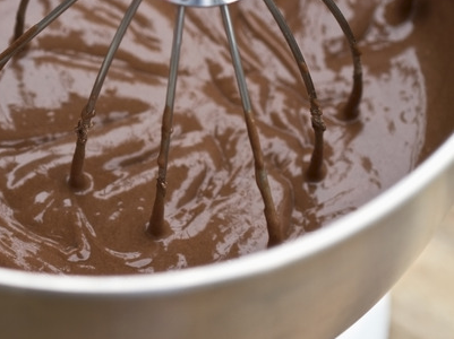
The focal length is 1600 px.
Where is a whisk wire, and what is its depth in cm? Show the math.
Position in the image: (253, 133)
Edges: (223, 5), (277, 242)
Apparent size = sqrt((277 - 223)**2 + (242 - 5)**2) = 243 px
True size ~ 5.7 cm
Distance = focal length * true size / apparent size = 1600 * 5.7 / 243 = 37.5 cm
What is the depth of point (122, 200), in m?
0.40
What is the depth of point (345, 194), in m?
0.41
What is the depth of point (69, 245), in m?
0.40
